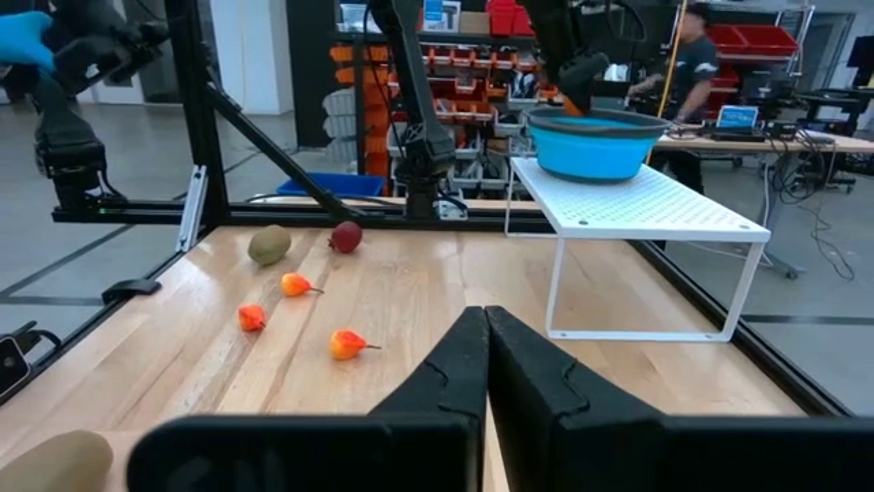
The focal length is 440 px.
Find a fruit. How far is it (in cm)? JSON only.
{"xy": [271, 239], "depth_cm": 63.8}
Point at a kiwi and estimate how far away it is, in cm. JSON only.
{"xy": [64, 465], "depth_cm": 28.5}
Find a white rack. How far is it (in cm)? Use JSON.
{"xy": [645, 207], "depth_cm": 50.6}
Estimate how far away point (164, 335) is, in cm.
47.6
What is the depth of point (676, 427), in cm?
3.4
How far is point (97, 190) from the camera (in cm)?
77.5
